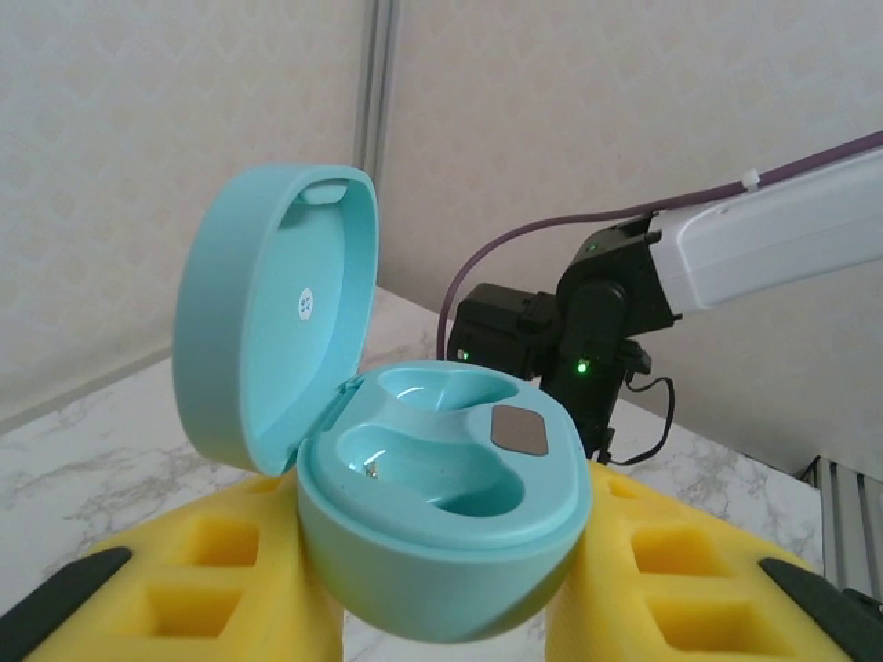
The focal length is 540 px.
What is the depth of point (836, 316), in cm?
60.2
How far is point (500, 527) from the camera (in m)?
0.065
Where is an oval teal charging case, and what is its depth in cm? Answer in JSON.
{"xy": [262, 337], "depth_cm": 9.3}
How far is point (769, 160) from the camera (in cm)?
58.1
